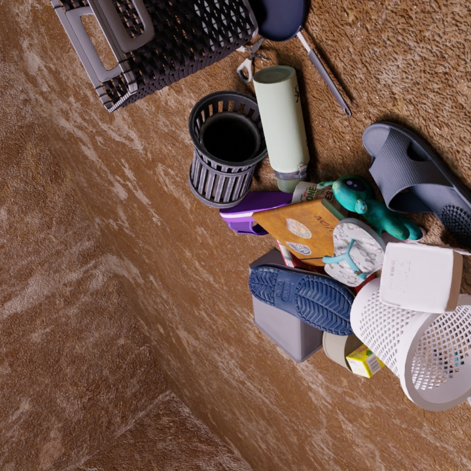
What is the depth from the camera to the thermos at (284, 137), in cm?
109.2
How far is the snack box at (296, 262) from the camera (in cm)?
124.5
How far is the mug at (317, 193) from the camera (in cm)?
111.4
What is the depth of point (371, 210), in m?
0.933
